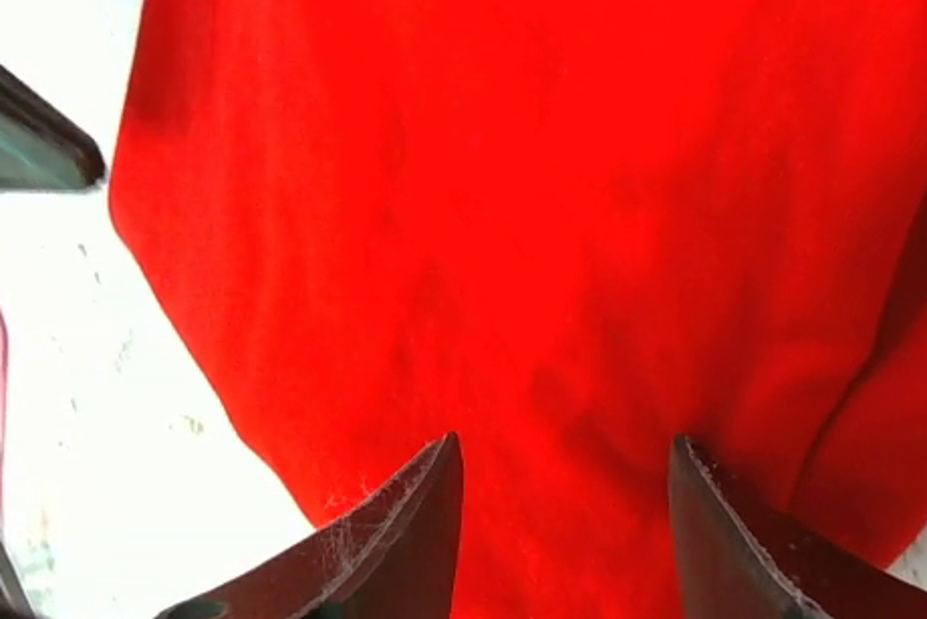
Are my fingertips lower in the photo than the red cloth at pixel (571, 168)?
Yes
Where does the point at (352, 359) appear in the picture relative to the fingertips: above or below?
Above
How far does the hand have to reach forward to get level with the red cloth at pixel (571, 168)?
About 4.5 cm
